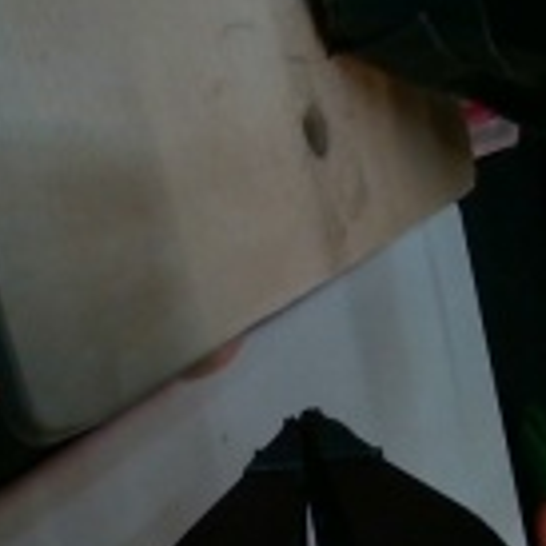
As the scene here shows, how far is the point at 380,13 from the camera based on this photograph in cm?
12.8

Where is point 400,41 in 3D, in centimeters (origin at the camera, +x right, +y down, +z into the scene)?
(2.6, -3.5, 12.9)

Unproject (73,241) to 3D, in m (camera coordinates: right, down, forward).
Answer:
(-0.027, -0.003, 0.086)

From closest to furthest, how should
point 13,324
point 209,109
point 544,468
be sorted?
1. point 13,324
2. point 209,109
3. point 544,468

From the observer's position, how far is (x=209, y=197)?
0.348 ft

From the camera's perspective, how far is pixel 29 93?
0.084 meters

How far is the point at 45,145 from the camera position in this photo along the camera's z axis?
0.279 ft

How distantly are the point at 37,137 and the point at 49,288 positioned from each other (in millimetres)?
15

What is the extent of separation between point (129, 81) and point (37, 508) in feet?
0.420

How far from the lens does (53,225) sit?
3.32 inches

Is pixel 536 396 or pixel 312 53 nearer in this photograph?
pixel 312 53

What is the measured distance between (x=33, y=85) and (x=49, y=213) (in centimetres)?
1.3

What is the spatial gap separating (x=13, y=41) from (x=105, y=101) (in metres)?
0.014

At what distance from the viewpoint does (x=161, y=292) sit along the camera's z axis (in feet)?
0.315

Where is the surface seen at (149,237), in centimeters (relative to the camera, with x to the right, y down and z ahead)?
(-1.9, -0.4, 9.6)

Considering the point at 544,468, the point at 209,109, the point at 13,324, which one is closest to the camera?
the point at 13,324

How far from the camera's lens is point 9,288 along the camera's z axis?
0.259 feet

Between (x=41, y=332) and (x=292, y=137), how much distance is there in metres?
0.061

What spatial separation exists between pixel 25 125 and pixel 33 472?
0.129m

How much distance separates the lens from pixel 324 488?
0.110 meters

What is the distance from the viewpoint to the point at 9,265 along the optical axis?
0.079 meters

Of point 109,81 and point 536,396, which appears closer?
point 109,81
